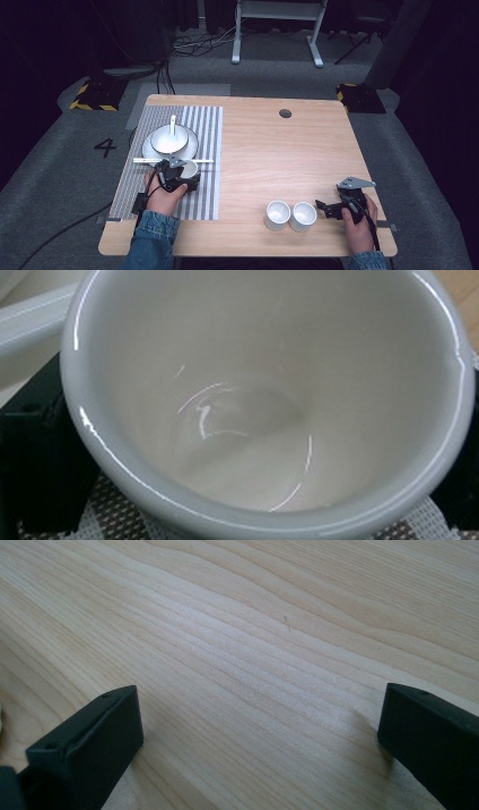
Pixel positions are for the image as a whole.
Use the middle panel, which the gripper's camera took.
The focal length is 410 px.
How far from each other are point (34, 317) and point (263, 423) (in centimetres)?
6.7

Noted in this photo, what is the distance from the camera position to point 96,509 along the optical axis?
11.7cm

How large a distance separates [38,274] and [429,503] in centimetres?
15.2

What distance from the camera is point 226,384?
0.118 metres

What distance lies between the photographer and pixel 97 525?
0.116 metres

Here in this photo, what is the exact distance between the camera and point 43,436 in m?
0.071

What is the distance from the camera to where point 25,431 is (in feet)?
0.231

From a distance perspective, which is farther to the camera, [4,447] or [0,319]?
[0,319]

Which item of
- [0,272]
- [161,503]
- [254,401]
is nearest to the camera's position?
[161,503]

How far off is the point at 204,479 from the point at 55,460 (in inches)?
1.81

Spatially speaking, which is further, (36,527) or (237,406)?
(237,406)

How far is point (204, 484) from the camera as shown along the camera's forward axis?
0.363 feet

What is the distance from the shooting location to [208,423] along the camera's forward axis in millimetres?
117

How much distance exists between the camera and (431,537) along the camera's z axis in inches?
4.76

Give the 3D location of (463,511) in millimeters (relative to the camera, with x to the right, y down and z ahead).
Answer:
(44, 21, 82)

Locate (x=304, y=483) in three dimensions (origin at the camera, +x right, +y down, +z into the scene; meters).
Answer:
(0.017, 0.021, 0.109)

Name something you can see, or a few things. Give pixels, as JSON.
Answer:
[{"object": "small white cup", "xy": [267, 371]}]
